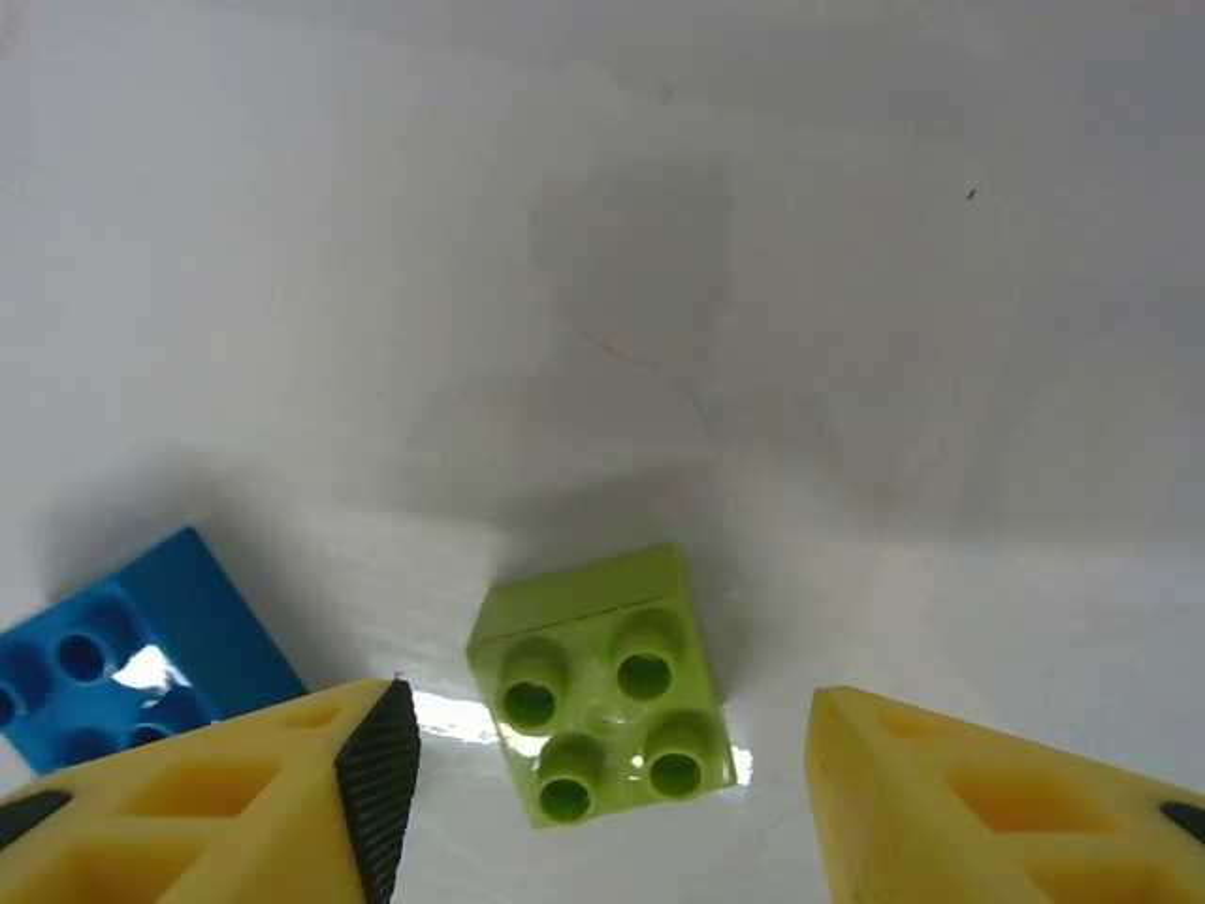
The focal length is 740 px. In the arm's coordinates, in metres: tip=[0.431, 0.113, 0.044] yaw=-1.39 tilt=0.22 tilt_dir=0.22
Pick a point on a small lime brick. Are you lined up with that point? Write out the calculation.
Small lime brick: pixel (588, 660)
Going straight down, the gripper lands at: (609, 687)
Error right in the picture ≈ -0.003 m
Error up in the picture ≈ 0.004 m
Picture right, in the arm's axes = (cos(yaw), sin(yaw)) = (cos(-1.39), sin(-1.39)) = (0.180, -0.984)
Picture up, in the arm's axes = (-sin(yaw), cos(yaw)) = (0.984, 0.180)
Move = error right × picture right + error up × picture up = -0.003 × (0.180, -0.984) + 0.004 × (0.984, 0.180) = (0.003, 0.004) m
Target = tip + move = (0.431, 0.113) + (0.003, 0.004) = (0.434, 0.117) m
Distance to move = √(0.003² + 0.004²) = 0.005 m
Lined up (within 0.02 m)? 0.005 < 0.02, so yes
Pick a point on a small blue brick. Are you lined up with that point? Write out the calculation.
Small blue brick: pixel (153, 654)
Going straight down, the gripper lands at: (609, 687)
Error right in the picture ≈ -0.065 m
Error up in the picture ≈ 0.003 m
Picture right, in the arm's axes = (cos(yaw), sin(yaw)) = (cos(-1.39), sin(-1.39)) = (0.180, -0.984)
Picture up, in the arm's axes = (-sin(yaw), cos(yaw)) = (0.984, 0.180)
Move = error right × picture right + error up × picture up = -0.065 × (0.180, -0.984) + 0.003 × (0.984, 0.180) = (-0.009, 0.065) m
Target = tip + move = (0.431, 0.113) + (-0.009, 0.065) = (0.422, 0.178) m
Distance to move = √((-0.009)² + 0.065²) = 0.066 m
Lined up (within 0.02 m)? 0.066 ≥ 0.02, so no
